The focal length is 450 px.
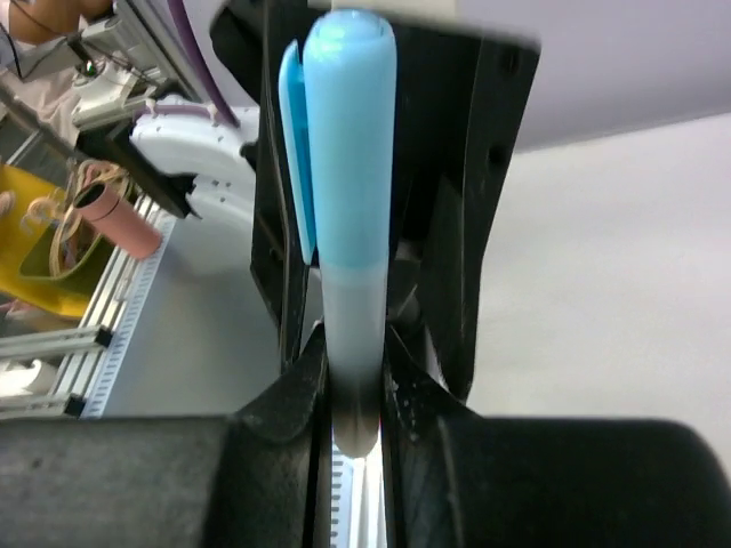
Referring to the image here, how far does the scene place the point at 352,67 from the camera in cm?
6.9

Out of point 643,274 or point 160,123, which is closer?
point 160,123

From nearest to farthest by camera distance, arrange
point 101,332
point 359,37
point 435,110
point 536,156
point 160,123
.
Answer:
1. point 359,37
2. point 435,110
3. point 160,123
4. point 536,156
5. point 101,332

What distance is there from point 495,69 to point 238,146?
229mm

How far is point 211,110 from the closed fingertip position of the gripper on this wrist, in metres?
0.294

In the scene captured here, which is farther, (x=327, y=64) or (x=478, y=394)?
(x=478, y=394)

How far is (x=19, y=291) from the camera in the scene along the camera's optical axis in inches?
50.76

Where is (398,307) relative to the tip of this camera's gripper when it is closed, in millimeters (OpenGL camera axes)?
(35, -11, -285)

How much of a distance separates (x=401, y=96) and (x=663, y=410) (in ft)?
1.336

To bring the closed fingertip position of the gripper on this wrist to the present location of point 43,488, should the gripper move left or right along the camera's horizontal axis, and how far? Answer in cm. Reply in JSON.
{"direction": "left", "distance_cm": 2.1}

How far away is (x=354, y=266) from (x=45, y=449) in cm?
6.4

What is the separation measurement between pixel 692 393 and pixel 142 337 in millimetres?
696

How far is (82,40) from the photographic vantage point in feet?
1.896

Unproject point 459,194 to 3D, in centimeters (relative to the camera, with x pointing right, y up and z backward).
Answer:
(3.3, 2.7, -15.2)

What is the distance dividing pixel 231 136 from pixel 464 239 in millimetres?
254

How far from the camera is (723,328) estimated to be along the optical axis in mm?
429

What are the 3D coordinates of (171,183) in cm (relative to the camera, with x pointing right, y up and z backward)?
(-19.7, 9.5, -45.7)

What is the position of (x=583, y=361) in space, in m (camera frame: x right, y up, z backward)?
(0.225, -0.088, -0.455)

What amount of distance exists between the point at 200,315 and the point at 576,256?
52.0 cm

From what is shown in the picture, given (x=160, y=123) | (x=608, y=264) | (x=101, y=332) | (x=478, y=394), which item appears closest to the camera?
(x=160, y=123)

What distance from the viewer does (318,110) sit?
74 millimetres

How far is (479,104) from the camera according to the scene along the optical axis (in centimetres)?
14.7

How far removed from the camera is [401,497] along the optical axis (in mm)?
60

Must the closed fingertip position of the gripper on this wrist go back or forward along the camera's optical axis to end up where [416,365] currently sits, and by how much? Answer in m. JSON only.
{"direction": "back", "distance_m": 0.041}

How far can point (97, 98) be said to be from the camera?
1.139m

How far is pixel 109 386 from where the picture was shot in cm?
64.2

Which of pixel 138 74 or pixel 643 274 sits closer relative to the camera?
pixel 643 274
